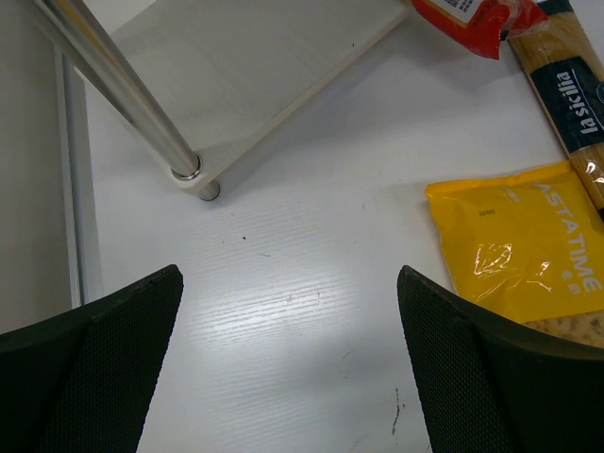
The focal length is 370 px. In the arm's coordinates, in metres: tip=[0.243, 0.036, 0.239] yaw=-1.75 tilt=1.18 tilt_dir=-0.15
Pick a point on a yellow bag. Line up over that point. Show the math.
Yellow bag: pixel (523, 235)
Going straight down, the gripper lands at: (310, 314)
Error right in the picture ~ 0.192 m
Error up in the picture ~ 0.064 m
Picture right, in the arm's axes = (cos(yaw), sin(yaw)) = (cos(-1.75), sin(-1.75)) = (-0.178, -0.984)
Picture up, in the arm's axes = (-sin(yaw), cos(yaw)) = (0.984, -0.178)
Move = error right * picture right + error up * picture up = 0.192 * (-0.178, -0.984) + 0.064 * (0.984, -0.178) = (0.029, -0.200) m
Goal = tip + move = (0.243, 0.036) + (0.029, -0.200) = (0.272, -0.164) m
Distance to move = sqrt(0.029**2 + (-0.200)**2) = 0.202 m
Lined up before the move (within 0.02 m)? 0.202 >= 0.02, so no
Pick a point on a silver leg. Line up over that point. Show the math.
Silver leg: pixel (70, 25)
Going straight down, the gripper lands at: (310, 314)
Error right in the picture ~ -0.103 m
Error up in the picture ~ 0.113 m
Picture right, in the arm's axes = (cos(yaw), sin(yaw)) = (cos(-1.75), sin(-1.75)) = (-0.178, -0.984)
Picture up, in the arm's axes = (-sin(yaw), cos(yaw)) = (0.984, -0.178)
Move = error right * picture right + error up * picture up = -0.103 * (-0.178, -0.984) + 0.113 * (0.984, -0.178) = (0.130, 0.081) m
Goal = tip + move = (0.243, 0.036) + (0.130, 0.081) = (0.373, 0.117) m
Distance to move = sqrt(0.130**2 + 0.081**2) = 0.153 m
Lined up before the move (within 0.02 m)? 0.153 >= 0.02, so no
